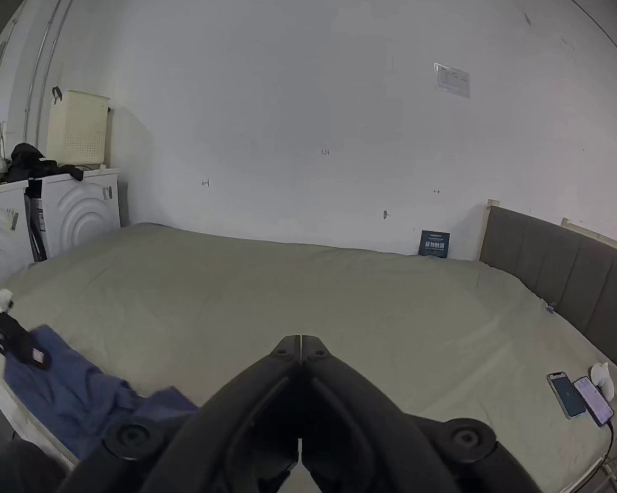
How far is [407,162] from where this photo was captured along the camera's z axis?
1.117 meters

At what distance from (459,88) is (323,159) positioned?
2.891ft

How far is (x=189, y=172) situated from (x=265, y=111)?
21.41 inches

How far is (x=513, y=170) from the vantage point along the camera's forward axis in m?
1.044

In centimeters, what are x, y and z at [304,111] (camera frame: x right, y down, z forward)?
(-1.9, -67.6, 108.7)

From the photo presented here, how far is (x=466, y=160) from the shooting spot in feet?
3.523

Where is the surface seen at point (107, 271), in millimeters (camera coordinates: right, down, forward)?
(-695, 96, 648)

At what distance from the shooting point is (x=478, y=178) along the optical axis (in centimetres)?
109.0

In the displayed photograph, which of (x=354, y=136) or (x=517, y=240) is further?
(x=354, y=136)

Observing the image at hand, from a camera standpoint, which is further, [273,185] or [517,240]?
[273,185]

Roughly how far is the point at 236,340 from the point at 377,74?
1.296 m

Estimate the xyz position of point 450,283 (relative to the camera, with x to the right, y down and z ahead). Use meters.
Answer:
(0.543, 0.147, 0.820)

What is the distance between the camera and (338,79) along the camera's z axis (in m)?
1.024

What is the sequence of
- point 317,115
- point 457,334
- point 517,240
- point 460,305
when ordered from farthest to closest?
point 317,115, point 517,240, point 460,305, point 457,334

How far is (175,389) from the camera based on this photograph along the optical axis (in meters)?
0.327

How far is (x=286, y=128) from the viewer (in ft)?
3.669

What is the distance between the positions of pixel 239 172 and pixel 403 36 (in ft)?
3.882

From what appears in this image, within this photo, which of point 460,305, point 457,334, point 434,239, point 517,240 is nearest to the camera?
point 457,334

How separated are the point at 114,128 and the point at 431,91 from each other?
200.3 centimetres

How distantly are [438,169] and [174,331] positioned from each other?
4.302ft

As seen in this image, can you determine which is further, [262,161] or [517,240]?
[262,161]

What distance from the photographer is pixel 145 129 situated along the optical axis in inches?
45.87

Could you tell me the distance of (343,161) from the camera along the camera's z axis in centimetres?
114.6
